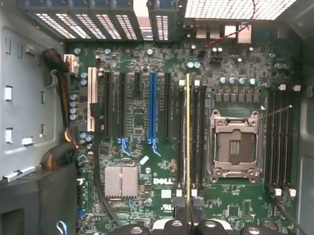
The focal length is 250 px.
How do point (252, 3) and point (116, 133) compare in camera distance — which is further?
point (116, 133)

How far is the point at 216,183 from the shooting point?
34.4 centimetres

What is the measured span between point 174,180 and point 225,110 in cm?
12.2

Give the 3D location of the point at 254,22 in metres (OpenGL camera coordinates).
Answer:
(0.123, 0.121, -0.309)

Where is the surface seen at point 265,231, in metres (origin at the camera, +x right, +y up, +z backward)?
(0.044, -0.047, -0.097)

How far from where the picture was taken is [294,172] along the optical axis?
337 millimetres

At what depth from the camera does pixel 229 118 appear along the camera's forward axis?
13.34 inches

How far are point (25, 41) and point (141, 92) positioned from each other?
148 millimetres

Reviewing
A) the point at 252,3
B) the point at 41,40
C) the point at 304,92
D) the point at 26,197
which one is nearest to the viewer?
the point at 26,197

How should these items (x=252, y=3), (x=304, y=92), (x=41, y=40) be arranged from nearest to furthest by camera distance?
(x=252, y=3) → (x=41, y=40) → (x=304, y=92)

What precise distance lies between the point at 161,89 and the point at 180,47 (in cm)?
6.5

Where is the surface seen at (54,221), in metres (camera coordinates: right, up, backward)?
(-0.107, -0.109, -0.263)

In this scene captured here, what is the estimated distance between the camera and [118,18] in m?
0.26

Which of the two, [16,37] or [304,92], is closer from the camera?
[16,37]

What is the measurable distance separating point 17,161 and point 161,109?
0.18 metres

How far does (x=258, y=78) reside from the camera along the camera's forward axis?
0.34 m

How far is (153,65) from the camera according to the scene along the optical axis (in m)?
0.35

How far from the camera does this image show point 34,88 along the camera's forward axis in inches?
10.98

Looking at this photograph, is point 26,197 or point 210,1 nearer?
point 26,197

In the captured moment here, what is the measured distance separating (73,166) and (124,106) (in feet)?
0.33

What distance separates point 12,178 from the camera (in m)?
0.23

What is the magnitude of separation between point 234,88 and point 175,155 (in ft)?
0.41

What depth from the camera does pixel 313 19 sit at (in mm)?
249
